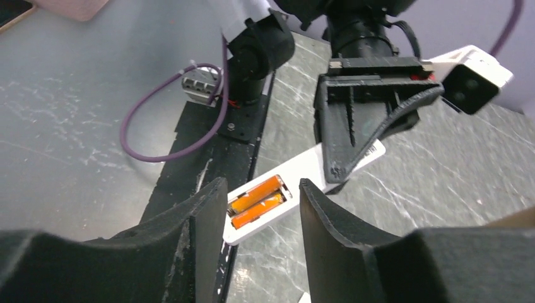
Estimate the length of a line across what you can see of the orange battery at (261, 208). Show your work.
Actual size ~ 4.3 cm
Endpoints: (233, 224), (282, 197)
Size in pixels = sqrt((282 - 233)**2 + (224 - 197)**2) = 56 px
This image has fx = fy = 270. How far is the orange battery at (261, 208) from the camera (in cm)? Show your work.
Depth = focal length * actual size / size in pixels = 270 * 4.3 / 56 = 20.7 cm
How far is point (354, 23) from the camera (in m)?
0.263
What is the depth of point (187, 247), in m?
0.078
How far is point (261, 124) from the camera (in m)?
0.470
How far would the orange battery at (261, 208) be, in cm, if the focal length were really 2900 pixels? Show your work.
Depth = focal length * actual size / size in pixels = 2900 * 4.3 / 56 = 222.7 cm
